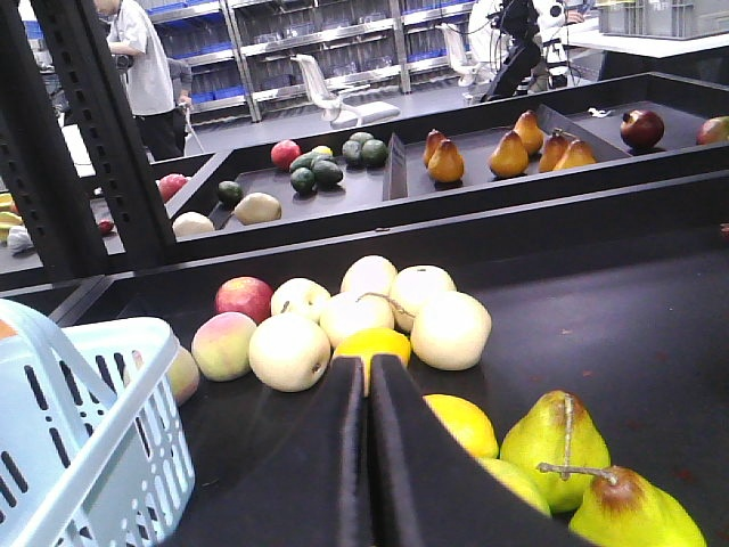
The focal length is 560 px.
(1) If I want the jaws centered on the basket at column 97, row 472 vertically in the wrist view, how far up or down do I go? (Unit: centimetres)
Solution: 16.4 down
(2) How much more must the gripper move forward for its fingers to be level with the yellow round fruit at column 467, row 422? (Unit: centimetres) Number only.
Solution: 26.0
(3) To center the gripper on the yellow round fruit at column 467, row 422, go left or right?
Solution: right
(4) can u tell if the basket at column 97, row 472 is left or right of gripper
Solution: left
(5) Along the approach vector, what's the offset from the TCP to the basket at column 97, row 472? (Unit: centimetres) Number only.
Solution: 16.4
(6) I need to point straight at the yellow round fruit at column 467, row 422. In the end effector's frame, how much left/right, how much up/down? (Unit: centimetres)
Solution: 8.4 right, 20.6 down
